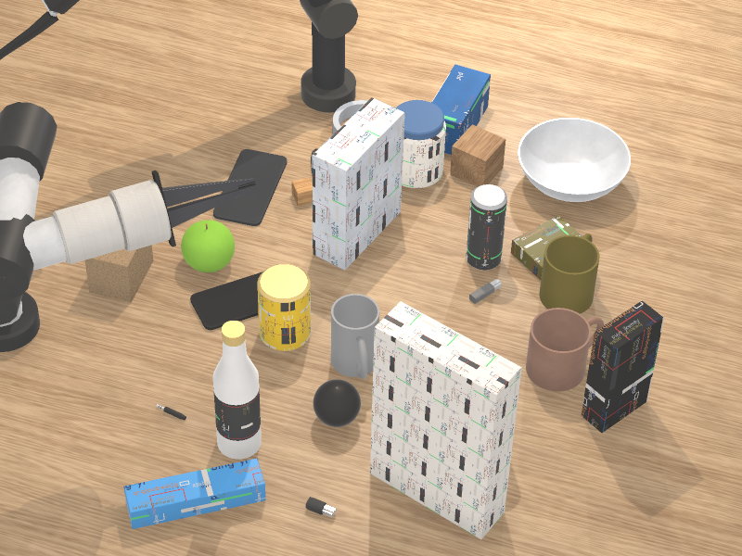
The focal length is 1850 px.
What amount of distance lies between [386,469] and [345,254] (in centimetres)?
39.8

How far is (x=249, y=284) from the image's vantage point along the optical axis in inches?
106.77

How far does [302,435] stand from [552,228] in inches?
20.79

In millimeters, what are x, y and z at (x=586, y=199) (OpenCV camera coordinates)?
(328, -119, 2809)

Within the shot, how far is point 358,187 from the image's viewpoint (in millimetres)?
2658

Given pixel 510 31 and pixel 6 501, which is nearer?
pixel 6 501

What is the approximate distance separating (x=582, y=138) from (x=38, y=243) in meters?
0.98

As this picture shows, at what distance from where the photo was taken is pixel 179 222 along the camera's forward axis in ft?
7.80

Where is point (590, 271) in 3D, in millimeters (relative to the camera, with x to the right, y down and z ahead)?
(313, -9, 2636)

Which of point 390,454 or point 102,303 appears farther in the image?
point 102,303

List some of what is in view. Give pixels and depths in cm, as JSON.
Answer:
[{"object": "mug", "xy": [353, 334], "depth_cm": 253.8}]

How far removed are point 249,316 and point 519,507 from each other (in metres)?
0.50

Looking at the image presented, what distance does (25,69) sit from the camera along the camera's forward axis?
3.05 m

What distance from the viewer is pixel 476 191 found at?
2674 millimetres

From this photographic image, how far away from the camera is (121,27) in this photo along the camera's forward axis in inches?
123.13

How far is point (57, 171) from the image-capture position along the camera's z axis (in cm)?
288.1

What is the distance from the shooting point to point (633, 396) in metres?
2.54
